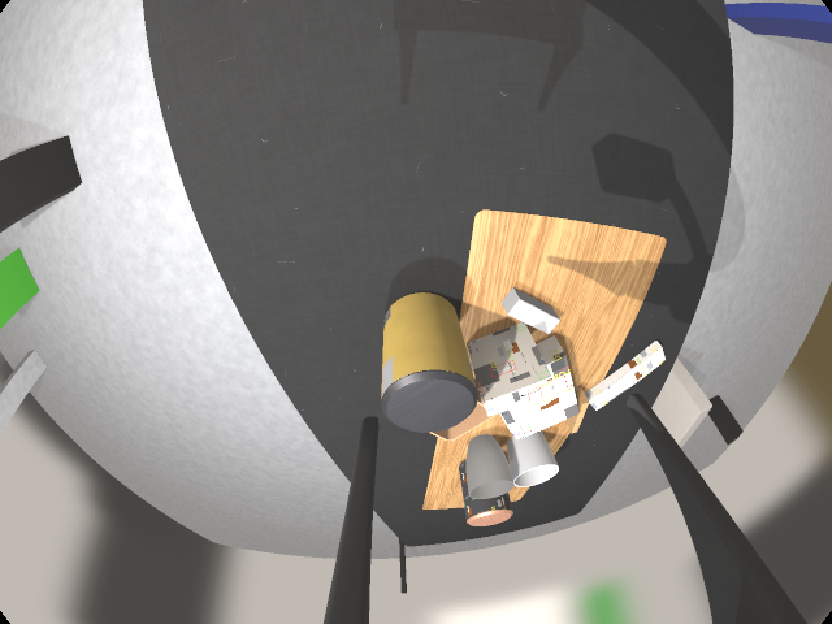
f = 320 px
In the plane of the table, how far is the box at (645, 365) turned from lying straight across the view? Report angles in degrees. roughly 44 deg
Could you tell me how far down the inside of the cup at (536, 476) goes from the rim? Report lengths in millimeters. roughly 66 mm
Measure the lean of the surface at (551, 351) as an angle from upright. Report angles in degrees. roughly 0 deg
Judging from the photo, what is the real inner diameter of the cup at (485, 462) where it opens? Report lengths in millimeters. roughly 63 mm
